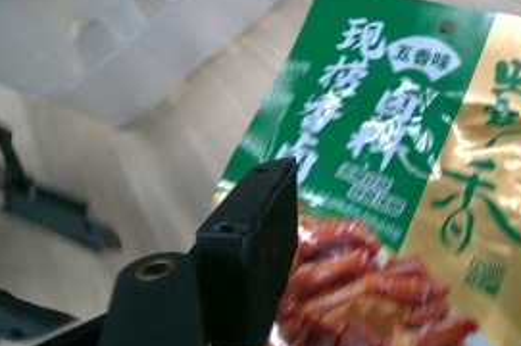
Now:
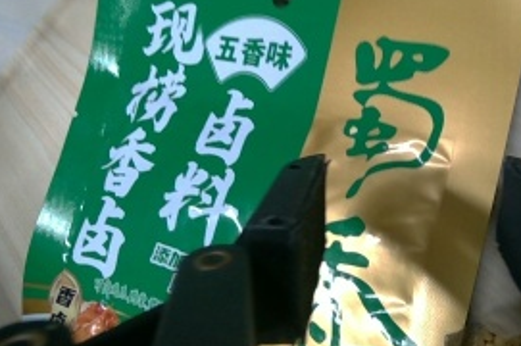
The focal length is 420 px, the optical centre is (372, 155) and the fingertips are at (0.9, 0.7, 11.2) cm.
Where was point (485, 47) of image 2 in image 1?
out of view
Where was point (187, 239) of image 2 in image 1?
[367, 165]
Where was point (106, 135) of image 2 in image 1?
[302, 94]
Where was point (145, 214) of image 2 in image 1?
[334, 145]
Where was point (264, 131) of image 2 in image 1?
[427, 105]
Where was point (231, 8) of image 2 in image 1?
[409, 29]
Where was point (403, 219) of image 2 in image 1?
[520, 166]
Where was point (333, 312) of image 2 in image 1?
[469, 216]
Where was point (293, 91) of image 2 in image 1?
[448, 83]
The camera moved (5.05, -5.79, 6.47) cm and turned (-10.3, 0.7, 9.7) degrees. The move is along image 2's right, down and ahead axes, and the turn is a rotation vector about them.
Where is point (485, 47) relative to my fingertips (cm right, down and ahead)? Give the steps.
Match in image 1: out of view, so can't triangulate
Depth ~ 11.8 cm
Right of the camera = (x - centre x) * depth / focal length = (485 - 372) * 11.8 / 420 = 3.2 cm
Down from the camera = (y - centre y) * depth / focal length = (47 - 155) * 11.8 / 420 = -3.0 cm
From the fingertips = (right, down, depth) - fingertips = (3.2, -3.0, 11.8) - (0.9, 0.7, 11.2) = (2.3, -3.7, 0.6) cm
Between the fingers? no
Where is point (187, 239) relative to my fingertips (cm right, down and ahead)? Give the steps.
Match in image 1: (367, 165)
Lens distortion: small
Without the rotation = (367, 165) rotated by (10.3, -0.7, -9.7) degrees = (357, 90)
Shift in x = 357 - 187 = 170 px
Pixels from centre = 357 - 372 = -15 px
Depth = (focal length * move right - pixels from centre * move ahead) / shift = (420 * 5.05 - (-15) * 6.47) / 170 = (2121 - (-97.05)) / 170 = 2218.05 / 170 = 13.0 cm
Right of the camera = (x - centre x) * depth / focal length = (187 - 372) * 13.0 / 420 = -5.7 cm
Down from the camera = (y - centre y) * depth / focal length = (239 - 155) * 13.0 / 420 = 2.6 cm
From the fingertips = (right, down, depth) - fingertips = (-5.7, 2.6, 13.0) - (0.9, 0.7, 11.2) = (-6.6, 1.9, 1.8) cm
Between the fingers? no
